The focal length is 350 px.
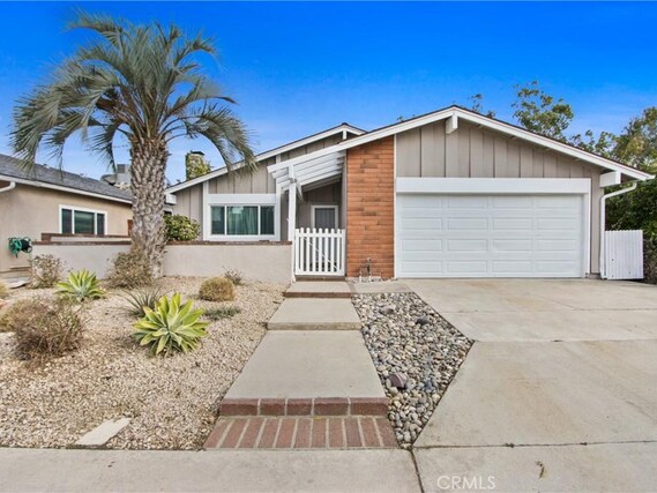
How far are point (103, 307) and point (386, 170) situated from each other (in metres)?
6.79

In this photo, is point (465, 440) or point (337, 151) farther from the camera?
point (337, 151)

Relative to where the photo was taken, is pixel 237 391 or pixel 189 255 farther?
pixel 189 255

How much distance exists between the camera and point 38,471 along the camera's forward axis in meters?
2.16

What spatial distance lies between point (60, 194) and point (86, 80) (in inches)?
305

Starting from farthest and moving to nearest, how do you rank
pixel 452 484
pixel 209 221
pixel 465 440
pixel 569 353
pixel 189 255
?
1. pixel 209 221
2. pixel 189 255
3. pixel 569 353
4. pixel 465 440
5. pixel 452 484

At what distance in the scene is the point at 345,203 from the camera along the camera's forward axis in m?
9.32

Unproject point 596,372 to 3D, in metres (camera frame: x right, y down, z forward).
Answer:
(2.69, 1.27, 3.52)

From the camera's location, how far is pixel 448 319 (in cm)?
527

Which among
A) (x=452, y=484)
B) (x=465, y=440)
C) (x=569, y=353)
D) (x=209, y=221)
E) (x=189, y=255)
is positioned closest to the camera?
(x=452, y=484)

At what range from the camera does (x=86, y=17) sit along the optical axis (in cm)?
657

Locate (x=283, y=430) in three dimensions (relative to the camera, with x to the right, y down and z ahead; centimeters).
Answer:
(-33, 135, 260)

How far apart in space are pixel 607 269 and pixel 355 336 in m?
8.50

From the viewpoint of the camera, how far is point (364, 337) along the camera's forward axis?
4.60m

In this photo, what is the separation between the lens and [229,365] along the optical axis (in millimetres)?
3669

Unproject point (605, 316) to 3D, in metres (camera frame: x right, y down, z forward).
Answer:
(4.27, 1.08, 5.39)

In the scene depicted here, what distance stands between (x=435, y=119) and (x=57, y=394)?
9.00 m

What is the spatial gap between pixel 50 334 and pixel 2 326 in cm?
138

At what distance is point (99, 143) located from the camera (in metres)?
7.90

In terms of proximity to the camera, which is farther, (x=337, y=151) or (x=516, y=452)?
(x=337, y=151)

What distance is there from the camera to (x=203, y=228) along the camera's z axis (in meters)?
12.0

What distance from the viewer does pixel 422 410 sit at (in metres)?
2.86

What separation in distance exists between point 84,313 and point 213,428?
345 cm
